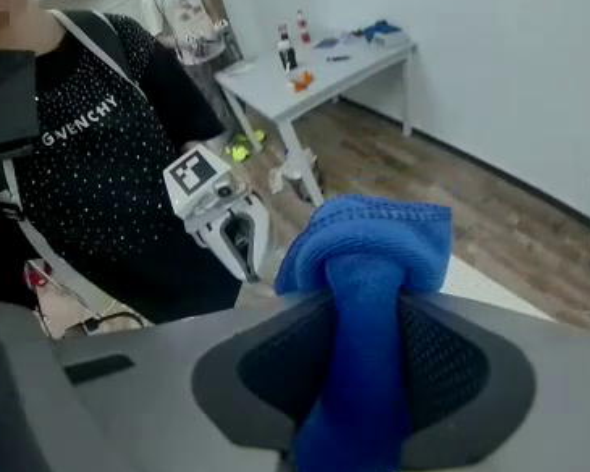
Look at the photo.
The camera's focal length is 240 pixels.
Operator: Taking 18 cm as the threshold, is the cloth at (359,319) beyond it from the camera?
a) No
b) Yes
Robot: a
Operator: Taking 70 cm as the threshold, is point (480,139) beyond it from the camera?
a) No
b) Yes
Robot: b
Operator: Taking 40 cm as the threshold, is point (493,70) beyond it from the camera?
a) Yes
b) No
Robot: a
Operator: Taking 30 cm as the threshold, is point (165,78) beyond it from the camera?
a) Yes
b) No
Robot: a
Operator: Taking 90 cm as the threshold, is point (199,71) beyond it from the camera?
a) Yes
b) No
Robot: a
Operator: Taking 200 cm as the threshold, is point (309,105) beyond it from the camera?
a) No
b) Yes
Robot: a
